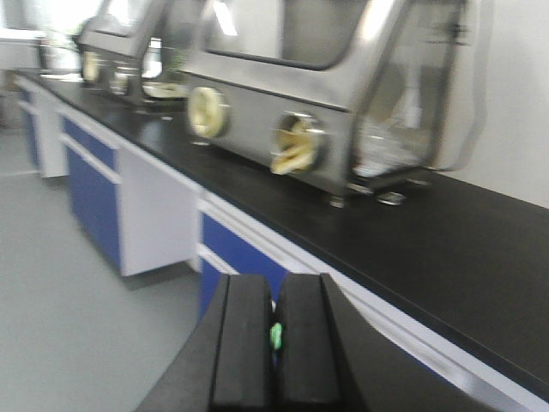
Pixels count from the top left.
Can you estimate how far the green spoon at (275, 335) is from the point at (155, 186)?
About 1.71 m.
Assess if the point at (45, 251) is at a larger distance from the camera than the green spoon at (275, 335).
Yes.
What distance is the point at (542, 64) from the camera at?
About 1.12 m.
